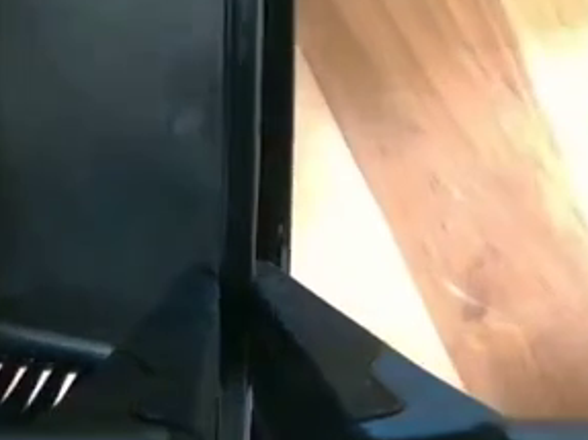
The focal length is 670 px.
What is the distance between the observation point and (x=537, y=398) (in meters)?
0.203

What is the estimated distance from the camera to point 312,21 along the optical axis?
15.9 centimetres

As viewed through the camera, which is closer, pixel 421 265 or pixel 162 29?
pixel 162 29

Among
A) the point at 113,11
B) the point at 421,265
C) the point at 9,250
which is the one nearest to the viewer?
the point at 113,11

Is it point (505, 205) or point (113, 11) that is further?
point (505, 205)

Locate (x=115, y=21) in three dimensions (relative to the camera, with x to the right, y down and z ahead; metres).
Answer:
(-0.039, -0.044, 0.140)

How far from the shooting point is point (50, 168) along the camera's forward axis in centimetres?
15.3

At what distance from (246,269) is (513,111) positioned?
0.095 m

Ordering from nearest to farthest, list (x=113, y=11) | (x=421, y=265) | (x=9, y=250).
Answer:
(x=113, y=11)
(x=9, y=250)
(x=421, y=265)

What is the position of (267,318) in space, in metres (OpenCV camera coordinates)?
(-0.004, 0.013, 0.089)

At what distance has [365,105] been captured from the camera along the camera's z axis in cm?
16.8

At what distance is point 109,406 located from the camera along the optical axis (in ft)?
0.198

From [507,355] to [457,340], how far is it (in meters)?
0.013

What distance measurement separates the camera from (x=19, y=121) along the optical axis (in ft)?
0.492

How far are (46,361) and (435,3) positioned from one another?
0.420ft

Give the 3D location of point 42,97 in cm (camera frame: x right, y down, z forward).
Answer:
(-5.9, -2.9, 14.7)

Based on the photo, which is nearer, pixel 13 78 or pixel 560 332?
pixel 13 78

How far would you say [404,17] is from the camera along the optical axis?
15.8cm

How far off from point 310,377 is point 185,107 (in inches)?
3.37

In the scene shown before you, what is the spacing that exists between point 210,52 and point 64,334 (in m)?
0.083

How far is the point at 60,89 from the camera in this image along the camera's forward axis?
146 millimetres

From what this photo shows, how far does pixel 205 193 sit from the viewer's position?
0.150 meters
